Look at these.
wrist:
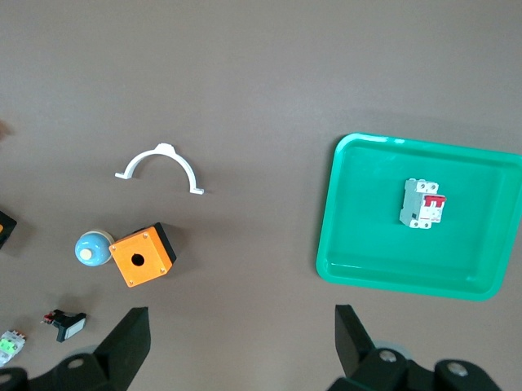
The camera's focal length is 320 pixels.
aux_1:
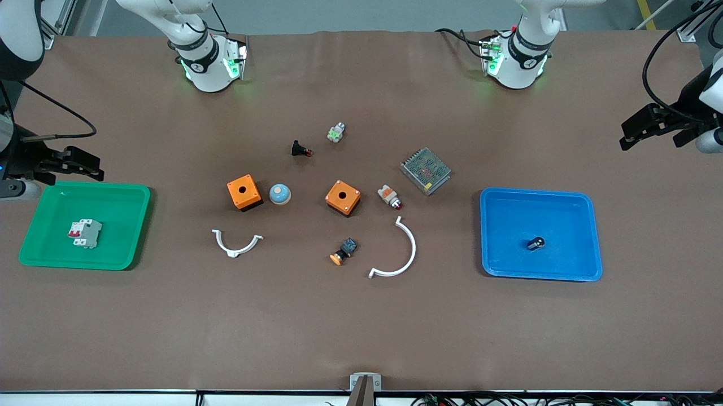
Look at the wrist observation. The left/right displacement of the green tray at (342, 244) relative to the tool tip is 6.2 in to the right.
